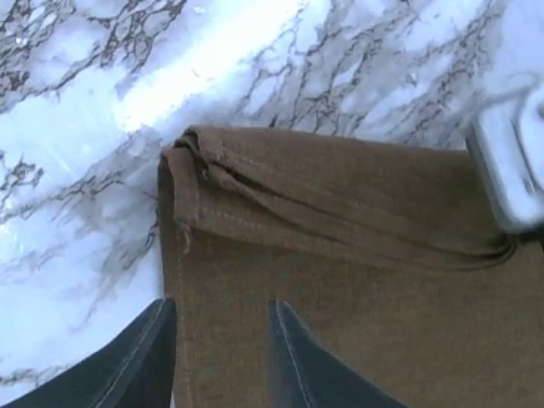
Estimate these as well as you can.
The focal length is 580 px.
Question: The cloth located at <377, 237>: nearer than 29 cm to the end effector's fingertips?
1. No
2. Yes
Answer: 2

